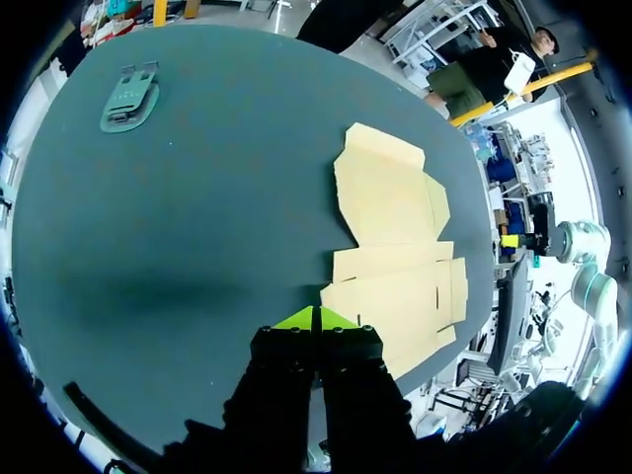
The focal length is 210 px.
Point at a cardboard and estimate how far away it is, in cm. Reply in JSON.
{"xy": [362, 262], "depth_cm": 25.3}
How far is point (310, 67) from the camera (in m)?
0.273
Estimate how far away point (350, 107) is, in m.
0.294
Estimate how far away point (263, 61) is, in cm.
23.3
